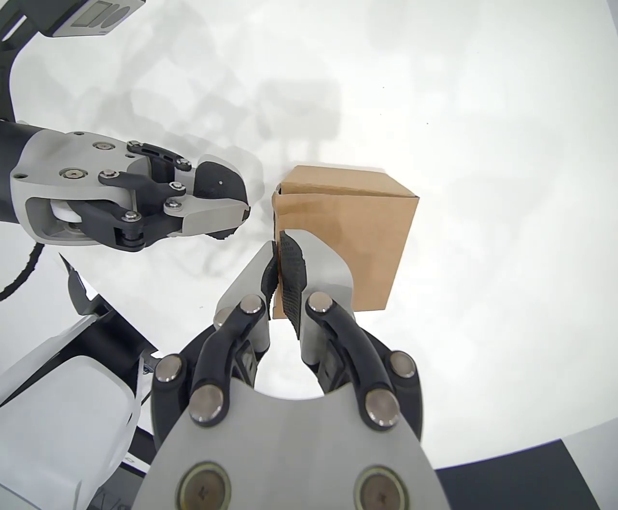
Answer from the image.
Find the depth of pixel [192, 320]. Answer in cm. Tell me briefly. Pixel [192, 320] lies at roughly 31.4 centimetres from the camera.
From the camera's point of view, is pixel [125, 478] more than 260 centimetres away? No
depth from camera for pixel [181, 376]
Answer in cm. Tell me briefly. From where the picture was taken, pixel [181, 376] is about 6.9 centimetres away.
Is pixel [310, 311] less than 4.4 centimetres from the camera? No
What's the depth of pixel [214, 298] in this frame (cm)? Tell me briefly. Pixel [214, 298] lies at roughly 29.2 centimetres from the camera.
